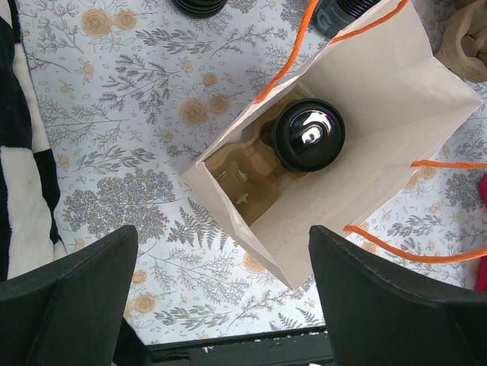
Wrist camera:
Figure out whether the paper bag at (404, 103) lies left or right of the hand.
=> right
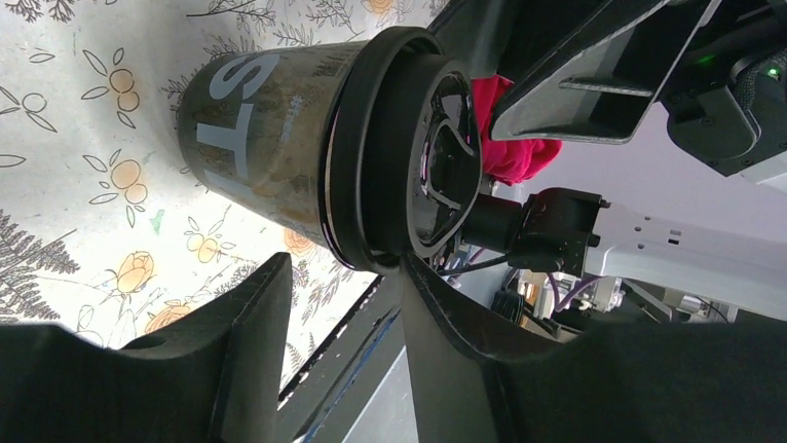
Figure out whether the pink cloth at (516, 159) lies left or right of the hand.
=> right
